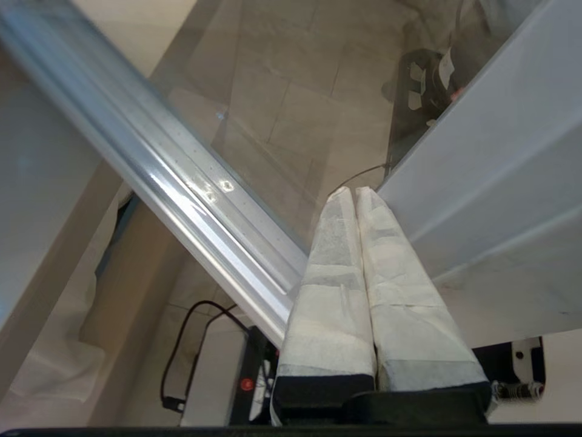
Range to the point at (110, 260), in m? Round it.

0.79

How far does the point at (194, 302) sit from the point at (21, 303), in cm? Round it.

92

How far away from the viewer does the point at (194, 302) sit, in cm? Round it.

119

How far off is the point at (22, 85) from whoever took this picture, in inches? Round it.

14

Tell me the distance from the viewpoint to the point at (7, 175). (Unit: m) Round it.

0.32

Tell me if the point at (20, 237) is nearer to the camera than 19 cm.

no

